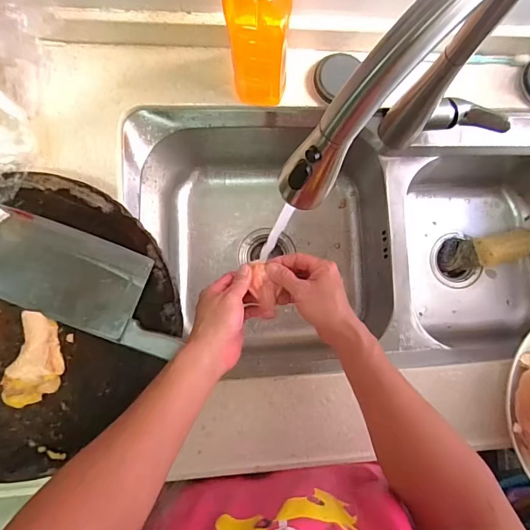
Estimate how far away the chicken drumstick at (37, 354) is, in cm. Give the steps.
Endpoints: (42, 314), (14, 408)
True size ≈ 11.5 cm
Size in the image = √((42 - 14)² + (408 - 314)²) = 98 px
Focal length ≈ 410 px
Distance from the camera = focal length × true size / size in the image = 410 × 11.5 / 98 = 48.1 cm
